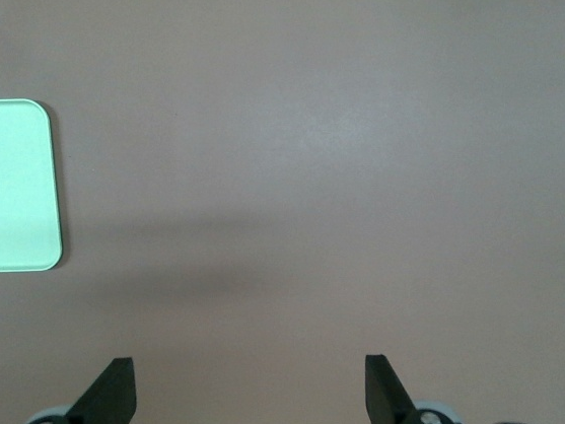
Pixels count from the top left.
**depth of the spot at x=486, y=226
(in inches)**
~25.2 inches

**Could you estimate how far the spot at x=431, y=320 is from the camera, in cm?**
~65.5 centimetres

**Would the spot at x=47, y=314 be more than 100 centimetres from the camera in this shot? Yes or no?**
No

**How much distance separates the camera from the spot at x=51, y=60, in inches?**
~23.1 inches

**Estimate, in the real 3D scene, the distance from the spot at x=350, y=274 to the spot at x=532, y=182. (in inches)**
~12.9 inches

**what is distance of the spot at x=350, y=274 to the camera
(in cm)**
~64.2 centimetres

